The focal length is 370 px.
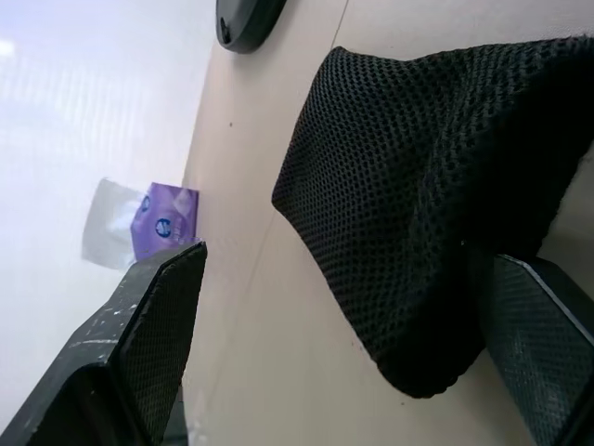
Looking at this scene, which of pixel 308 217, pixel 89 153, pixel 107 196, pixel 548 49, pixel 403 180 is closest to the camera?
pixel 548 49

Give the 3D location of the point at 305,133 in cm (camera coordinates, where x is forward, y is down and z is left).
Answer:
(16.3, -4.0, -0.4)

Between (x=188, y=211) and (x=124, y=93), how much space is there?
326 mm

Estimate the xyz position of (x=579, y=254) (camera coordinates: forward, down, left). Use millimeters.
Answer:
(81, 7, -63)

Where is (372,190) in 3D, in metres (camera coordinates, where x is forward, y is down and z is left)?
(0.114, -0.011, -0.023)

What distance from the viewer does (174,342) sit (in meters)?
0.07

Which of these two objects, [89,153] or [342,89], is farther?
[89,153]

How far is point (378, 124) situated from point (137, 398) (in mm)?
99

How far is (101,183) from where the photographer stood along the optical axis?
459mm

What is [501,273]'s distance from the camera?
78 mm

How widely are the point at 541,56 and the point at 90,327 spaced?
0.326ft

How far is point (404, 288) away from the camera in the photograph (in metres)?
0.09

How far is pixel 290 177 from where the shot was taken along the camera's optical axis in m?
0.17

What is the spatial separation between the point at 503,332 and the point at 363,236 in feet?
0.16

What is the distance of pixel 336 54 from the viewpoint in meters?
0.15

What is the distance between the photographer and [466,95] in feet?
0.29

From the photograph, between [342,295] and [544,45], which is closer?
[544,45]

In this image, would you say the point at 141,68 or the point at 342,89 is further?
the point at 141,68

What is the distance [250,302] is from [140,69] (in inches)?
21.90

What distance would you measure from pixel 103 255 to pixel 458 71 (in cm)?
46.4

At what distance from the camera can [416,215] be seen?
0.297 ft

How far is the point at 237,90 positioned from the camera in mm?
382

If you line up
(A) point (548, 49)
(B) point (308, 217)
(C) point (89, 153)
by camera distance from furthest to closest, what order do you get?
(C) point (89, 153) → (B) point (308, 217) → (A) point (548, 49)
